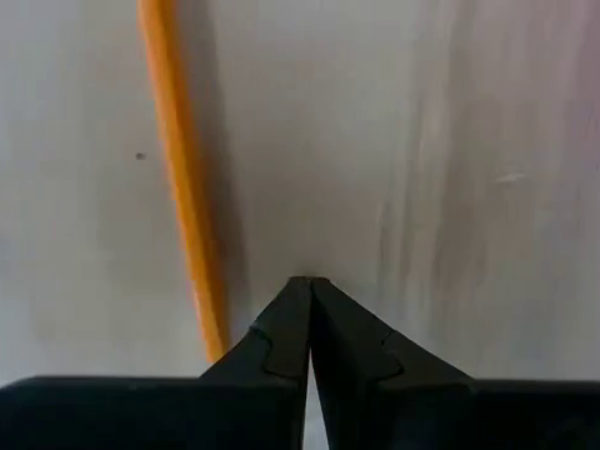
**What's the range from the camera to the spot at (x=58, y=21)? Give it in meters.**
~0.082 m

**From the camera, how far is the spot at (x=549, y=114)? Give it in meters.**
~0.100 m

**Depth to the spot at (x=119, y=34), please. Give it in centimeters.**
~8.4 cm

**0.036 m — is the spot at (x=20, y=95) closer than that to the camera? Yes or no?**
No

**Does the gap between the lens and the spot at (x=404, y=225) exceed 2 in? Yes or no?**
Yes

